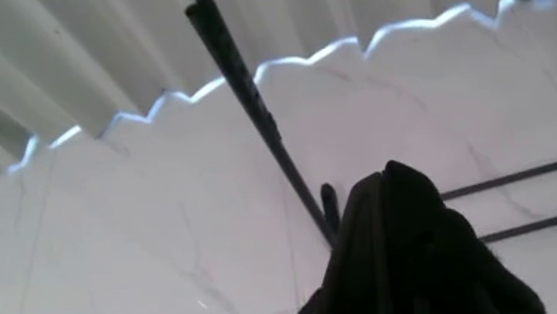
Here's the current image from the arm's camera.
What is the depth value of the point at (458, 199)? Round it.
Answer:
Roughly 114 cm.
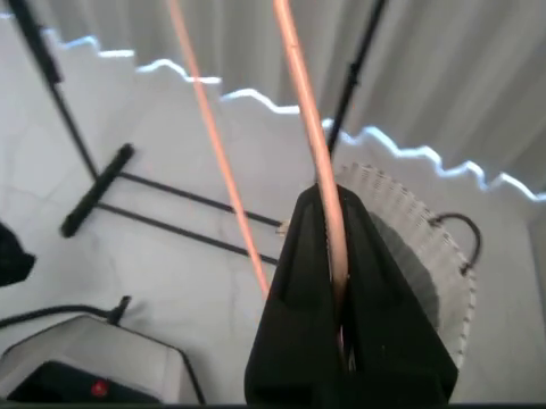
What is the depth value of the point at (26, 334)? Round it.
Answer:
Roughly 104 cm.
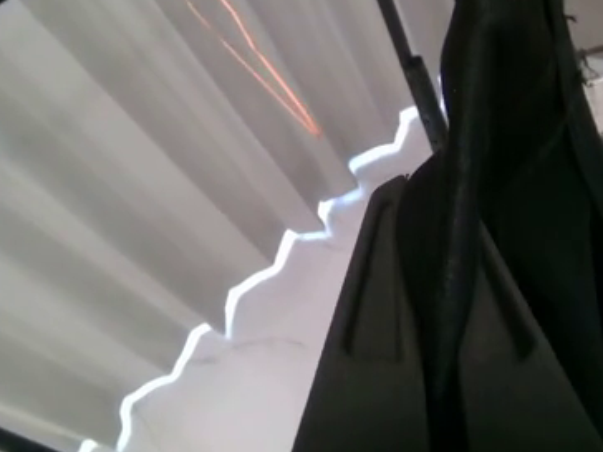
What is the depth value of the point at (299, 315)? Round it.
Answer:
Roughly 153 cm.
